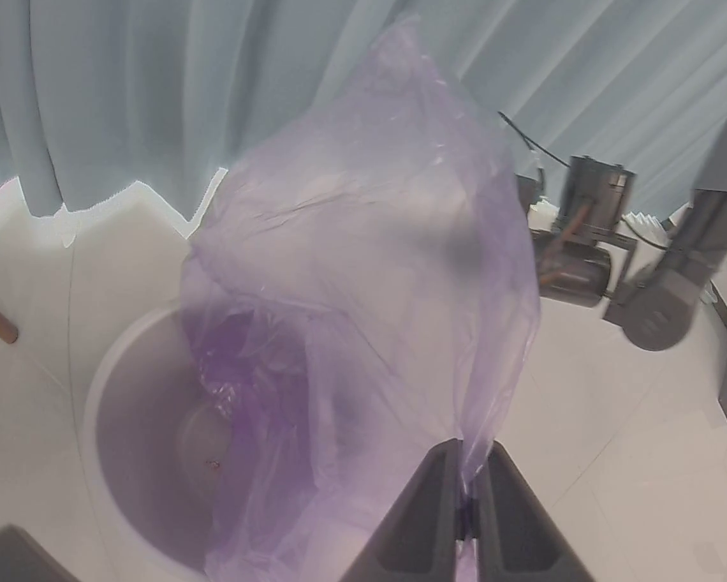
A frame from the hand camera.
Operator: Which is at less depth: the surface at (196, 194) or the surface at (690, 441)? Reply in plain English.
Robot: The surface at (196, 194) is in front.
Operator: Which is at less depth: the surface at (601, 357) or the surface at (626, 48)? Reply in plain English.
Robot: The surface at (626, 48) is in front.
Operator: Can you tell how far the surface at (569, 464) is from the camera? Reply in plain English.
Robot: I'd say 552 mm.
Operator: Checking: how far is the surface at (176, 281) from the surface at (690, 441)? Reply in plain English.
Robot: I get 1477 mm.
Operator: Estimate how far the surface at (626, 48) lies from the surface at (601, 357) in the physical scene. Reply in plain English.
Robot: Best guess: 802 mm.
